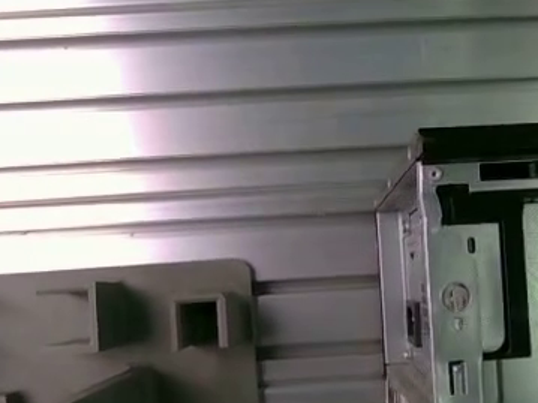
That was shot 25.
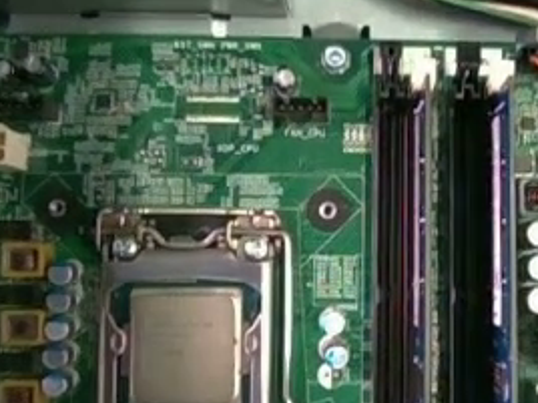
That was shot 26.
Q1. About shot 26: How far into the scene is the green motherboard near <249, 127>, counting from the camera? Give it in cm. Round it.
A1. The green motherboard near <249, 127> sits about 23 centimeters away.

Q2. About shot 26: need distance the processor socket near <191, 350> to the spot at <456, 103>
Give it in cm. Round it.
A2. The distance is about 10 centimeters.

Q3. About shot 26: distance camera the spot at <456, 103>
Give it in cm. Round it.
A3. It's roughly 21 centimeters from the lens.

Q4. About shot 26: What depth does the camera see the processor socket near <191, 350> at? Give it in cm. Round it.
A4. Around 22 centimeters.

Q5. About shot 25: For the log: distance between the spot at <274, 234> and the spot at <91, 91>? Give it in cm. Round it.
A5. Just about 14 centimeters.

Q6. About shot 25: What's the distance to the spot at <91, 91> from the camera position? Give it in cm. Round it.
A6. About 39 centimeters from the camera.

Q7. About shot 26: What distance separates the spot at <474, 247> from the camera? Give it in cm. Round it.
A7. The camera is 21 centimeters from the spot at <474, 247>.

